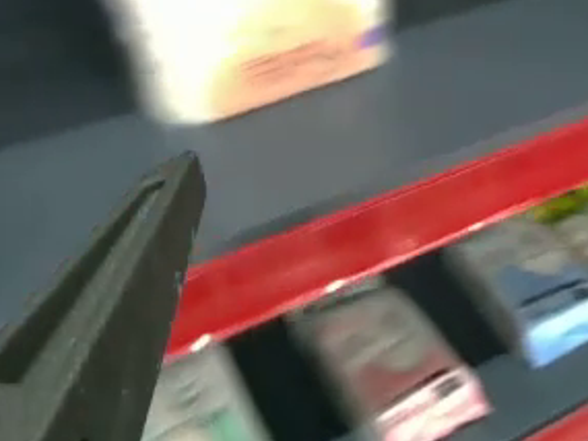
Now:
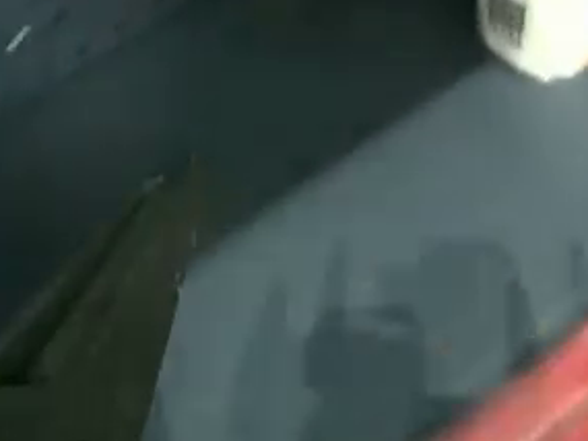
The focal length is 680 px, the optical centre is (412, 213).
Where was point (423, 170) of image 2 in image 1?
[36, 155]
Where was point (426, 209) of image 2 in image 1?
[17, 178]
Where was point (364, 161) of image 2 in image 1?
[0, 146]
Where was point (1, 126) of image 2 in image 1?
out of view
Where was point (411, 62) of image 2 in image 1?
[81, 93]
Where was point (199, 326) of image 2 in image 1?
out of view
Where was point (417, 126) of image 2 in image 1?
[54, 130]
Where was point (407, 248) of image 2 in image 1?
out of view
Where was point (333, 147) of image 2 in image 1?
out of view
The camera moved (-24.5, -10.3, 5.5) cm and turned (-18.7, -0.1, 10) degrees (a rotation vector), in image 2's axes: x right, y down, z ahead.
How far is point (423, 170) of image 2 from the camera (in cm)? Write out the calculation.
In image 1: (36, 155)
Lens distortion: small
With the camera's turn undone = (36, 155) rotated by (18.7, 0.1, -10) degrees = (-13, -8)
Shift in x = -13 - 423 = -436 px
Pixels from centre = -13 - 412 = -425 px
Depth = (focal length * move right - pixels from centre * move ahead) / shift = (680 * (-24.5) - (-425) * 5.5) / (-436) = (-16660 - (-2337.5)) / (-436) = -14322.5 / (-436) = 32.8 cm
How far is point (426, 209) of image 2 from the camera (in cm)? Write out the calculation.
In image 1: (17, 178)
Lens distortion: small
With the camera's turn undone = (17, 178) rotated by (18.7, 0.1, -10) degrees = (-24, 21)
Shift in x = -24 - 426 = -450 px
Pixels from centre = -24 - 412 = -436 px
Depth = (focal length * move right - pixels from centre * move ahead) / shift = (680 * (-24.5) - (-436) * 5.5) / (-450) = (-16660 - (-2398)) / (-450) = -14262 / (-450) = 31.7 cm
